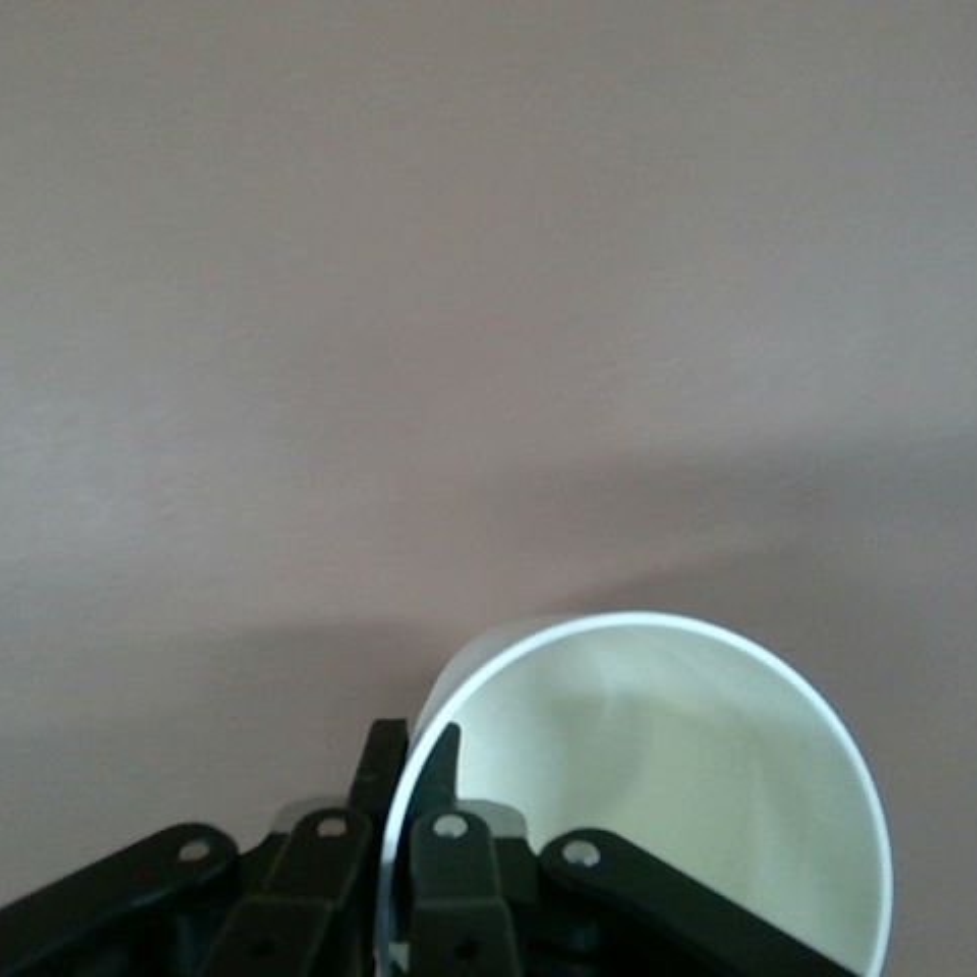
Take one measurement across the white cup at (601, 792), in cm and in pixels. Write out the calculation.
Physical size ≈ 8.3 cm
Edges: (397, 791), (875, 795)
Size in the image = √((875 − 397)² + (795 − 791)²) = 478 px
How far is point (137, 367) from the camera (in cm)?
24.8
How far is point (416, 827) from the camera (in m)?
0.12
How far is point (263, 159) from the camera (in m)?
0.25
